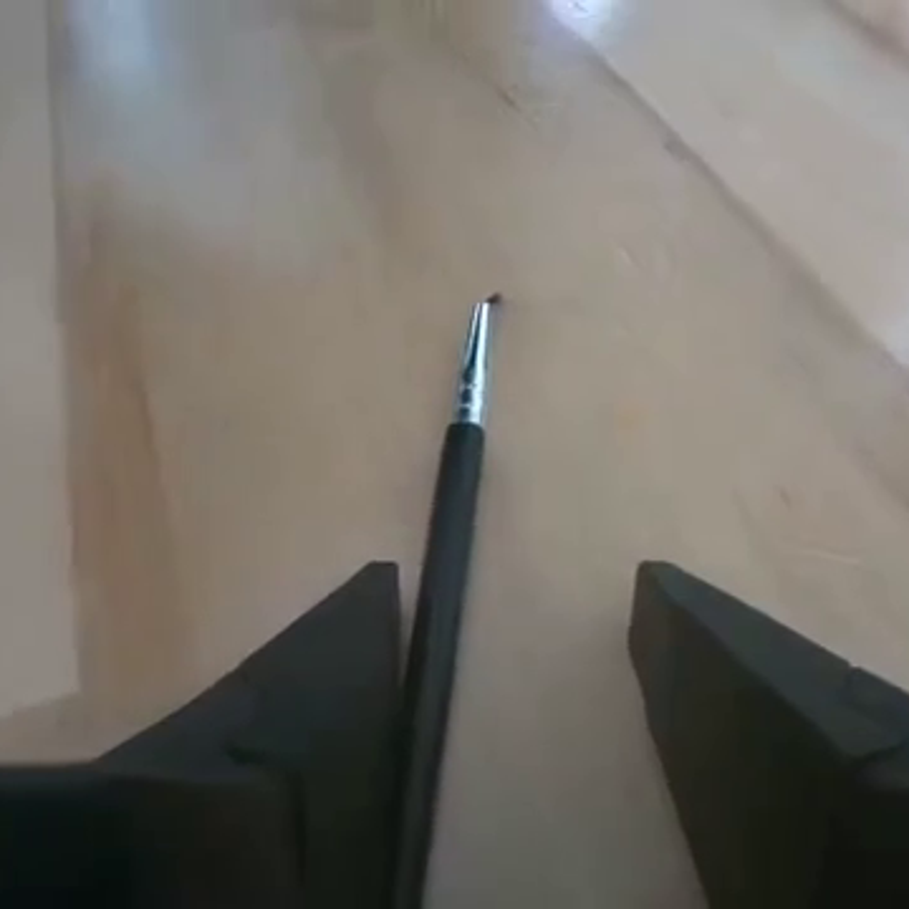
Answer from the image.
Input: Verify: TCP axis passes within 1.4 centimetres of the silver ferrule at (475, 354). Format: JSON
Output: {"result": false}
